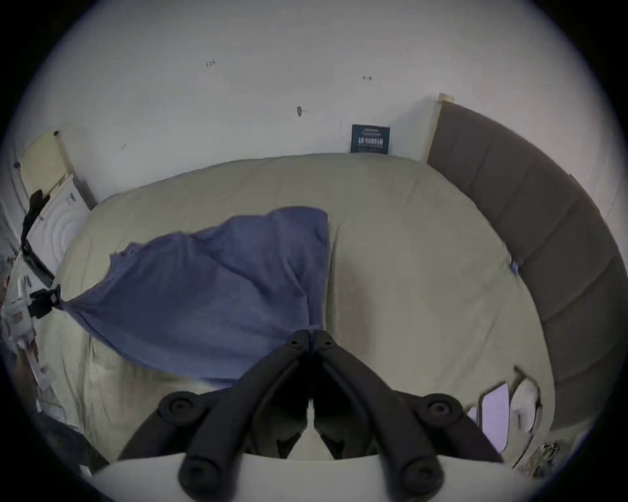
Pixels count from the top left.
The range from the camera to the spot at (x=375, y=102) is 22.7in.
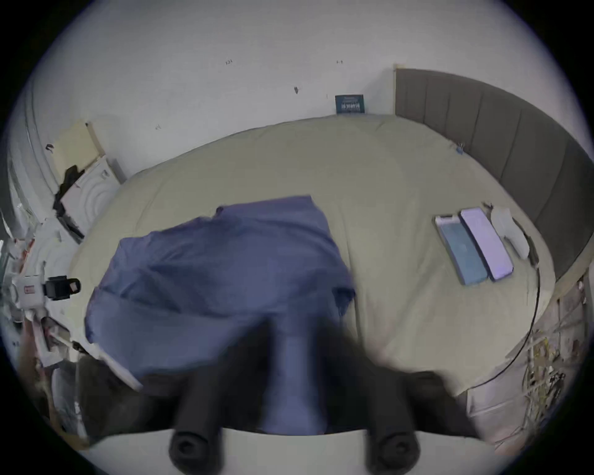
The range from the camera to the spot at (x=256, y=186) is 14.8in.
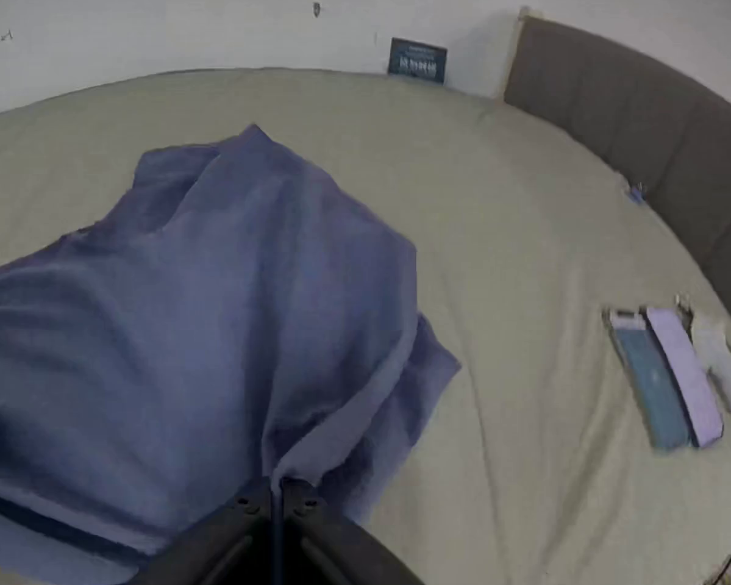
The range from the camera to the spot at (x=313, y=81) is 26.8in.
